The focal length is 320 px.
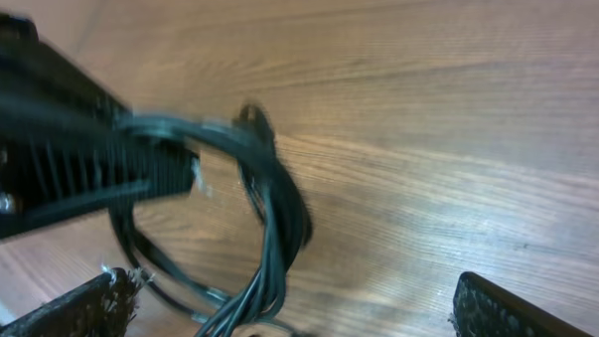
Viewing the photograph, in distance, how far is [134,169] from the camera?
0.379ft

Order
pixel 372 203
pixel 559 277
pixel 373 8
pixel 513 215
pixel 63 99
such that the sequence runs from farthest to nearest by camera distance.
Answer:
pixel 373 8 > pixel 372 203 > pixel 513 215 > pixel 559 277 > pixel 63 99

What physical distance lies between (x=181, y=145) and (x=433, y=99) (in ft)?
1.10

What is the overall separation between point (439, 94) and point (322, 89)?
0.16 m

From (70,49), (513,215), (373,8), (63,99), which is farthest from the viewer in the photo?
(70,49)

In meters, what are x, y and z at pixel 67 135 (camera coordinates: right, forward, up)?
(-0.075, 0.103, 0.011)

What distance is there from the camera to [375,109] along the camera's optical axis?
0.41 meters

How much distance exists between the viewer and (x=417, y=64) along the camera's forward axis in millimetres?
404

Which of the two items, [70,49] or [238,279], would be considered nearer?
[238,279]

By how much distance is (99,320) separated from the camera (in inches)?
2.97

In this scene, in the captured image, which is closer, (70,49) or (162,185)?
(162,185)

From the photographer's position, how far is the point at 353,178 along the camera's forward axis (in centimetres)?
38.9

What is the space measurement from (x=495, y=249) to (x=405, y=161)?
124 millimetres

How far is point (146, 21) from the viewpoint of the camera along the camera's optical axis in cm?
76.8

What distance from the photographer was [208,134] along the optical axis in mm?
112

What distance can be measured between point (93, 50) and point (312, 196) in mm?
788

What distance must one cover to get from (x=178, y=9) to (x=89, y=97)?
2.343 feet

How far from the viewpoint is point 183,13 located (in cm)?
70.5

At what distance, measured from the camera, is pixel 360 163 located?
0.39 metres

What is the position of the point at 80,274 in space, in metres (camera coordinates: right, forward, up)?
(-0.374, 0.547, -0.182)

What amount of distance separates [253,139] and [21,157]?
8.0 centimetres

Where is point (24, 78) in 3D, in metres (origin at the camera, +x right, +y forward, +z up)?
(-0.096, 0.111, 0.031)

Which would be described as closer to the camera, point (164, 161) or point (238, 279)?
point (164, 161)
